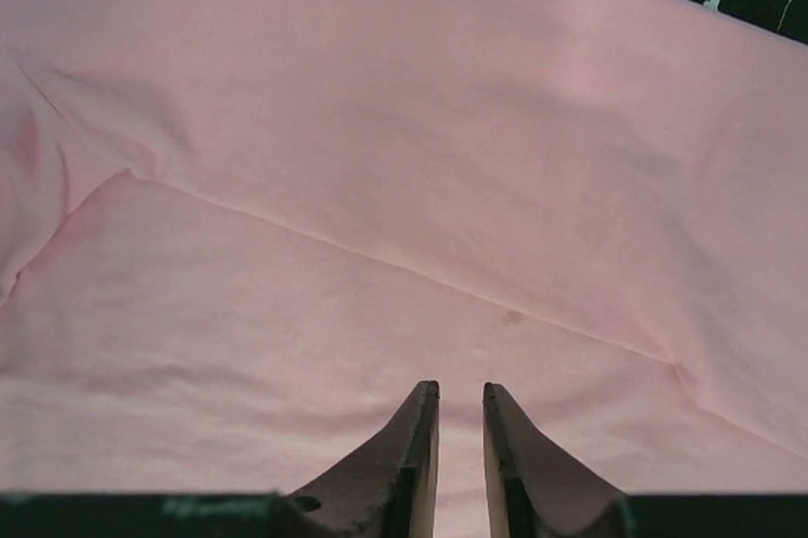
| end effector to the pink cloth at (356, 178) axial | 0.112 m |
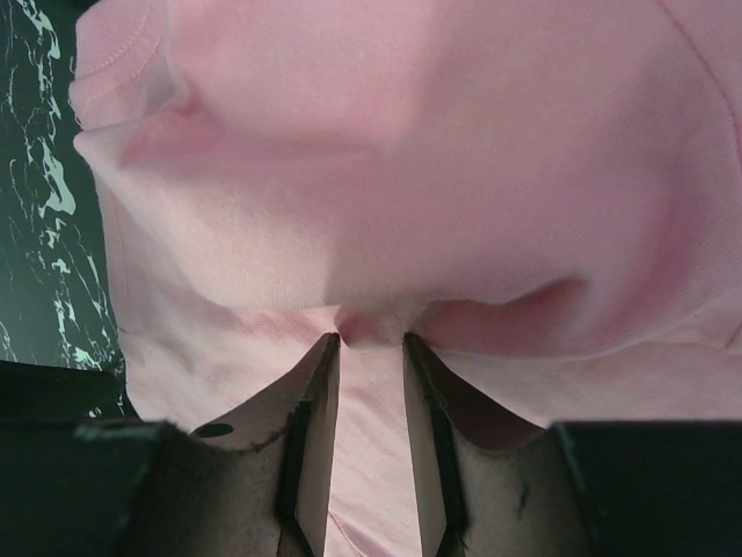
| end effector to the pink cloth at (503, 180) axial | 0.008 m |
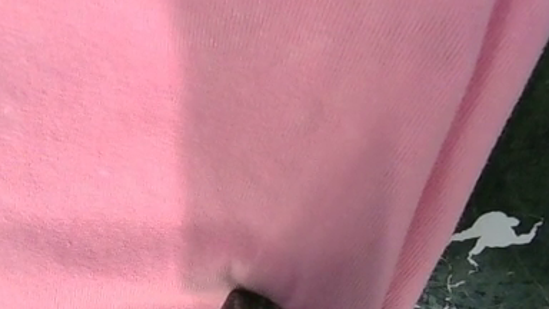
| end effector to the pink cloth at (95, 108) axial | 0.019 m |
